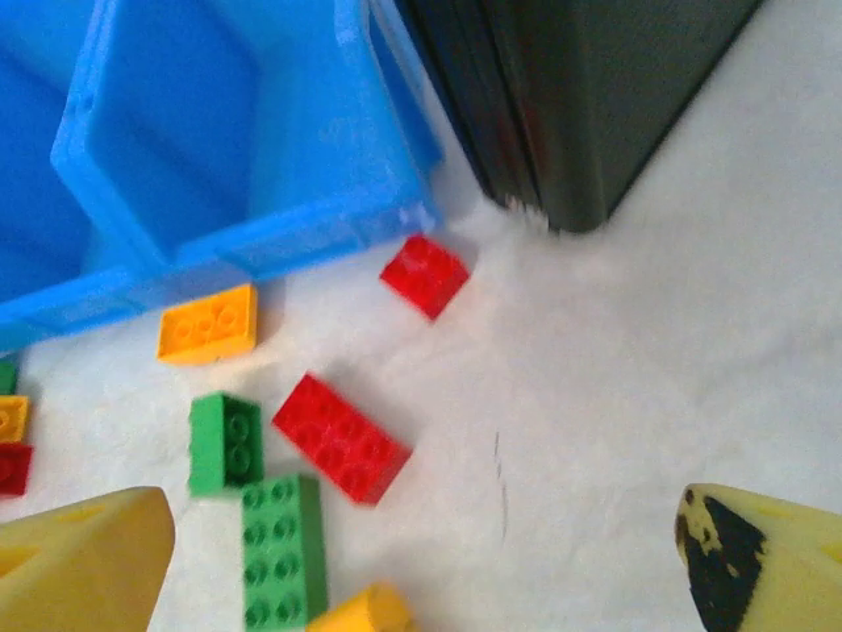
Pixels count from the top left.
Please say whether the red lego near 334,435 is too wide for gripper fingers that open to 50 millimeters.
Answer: no
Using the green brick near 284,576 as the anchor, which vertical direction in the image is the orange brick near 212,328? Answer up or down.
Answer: up
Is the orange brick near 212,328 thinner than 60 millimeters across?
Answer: yes
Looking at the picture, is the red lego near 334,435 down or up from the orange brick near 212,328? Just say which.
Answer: down
